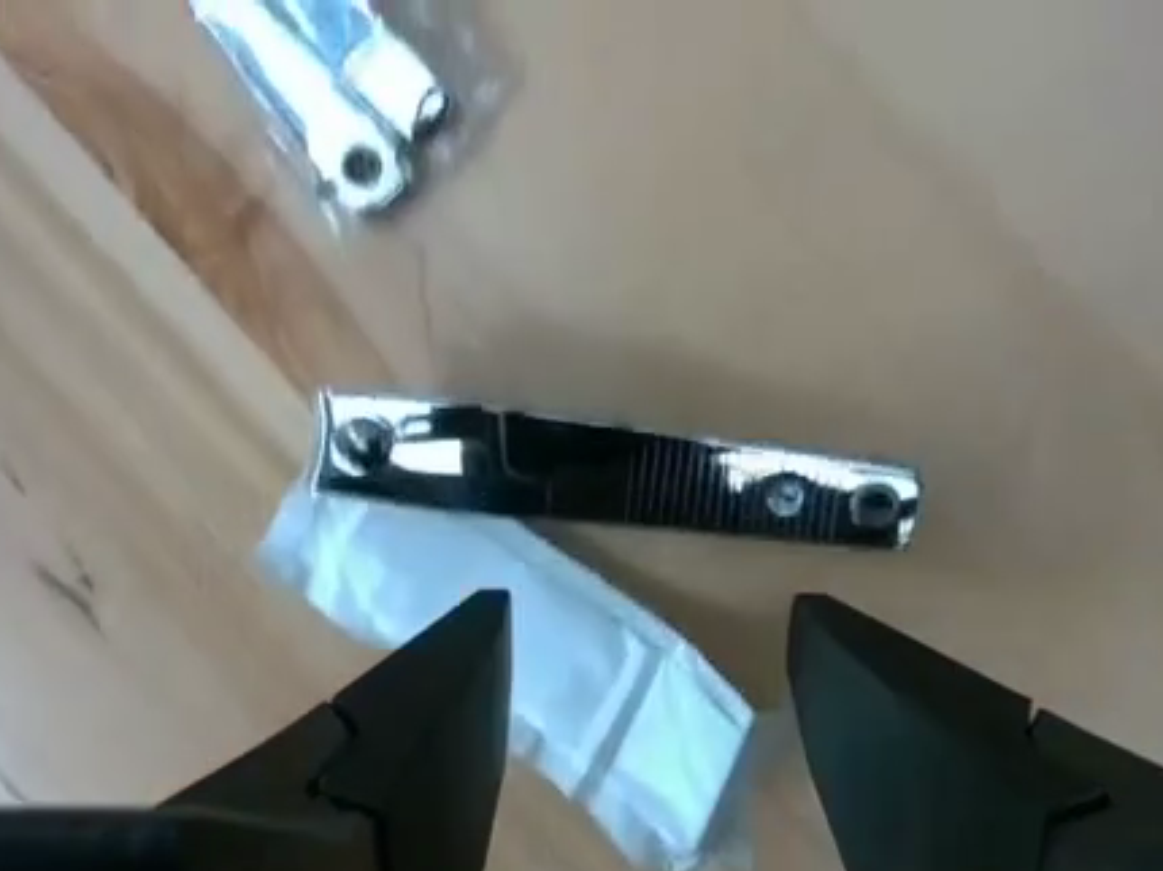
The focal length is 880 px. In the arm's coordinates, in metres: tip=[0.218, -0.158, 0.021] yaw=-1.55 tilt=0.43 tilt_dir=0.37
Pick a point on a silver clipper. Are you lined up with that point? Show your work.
Silver clipper: at (626, 472)
Going straight down, the gripper lands at: (661, 636)
Error right in the image ≈ -0.005 m
Error up in the image ≈ 0.022 m
Image right, in the arm's axes = (cos(yaw), sin(yaw)) = (cos(-1.55), sin(-1.55)) = (0.021, -1.000)
Image up, in the arm's axes = (-sin(yaw), cos(yaw)) = (1.000, 0.021)
Move = error right × image right + error up × image up = -0.005 × (0.021, -1.000) + 0.022 × (1.000, 0.021) = (0.022, 0.005) m
New position = tip + move = (0.218, -0.158) + (0.022, 0.005) = (0.240, -0.153) m
Length of the move = √(0.022² + 0.005²) = 0.023 m
Lined up (within 0.02 m)? 0.023 ≥ 0.02, so no
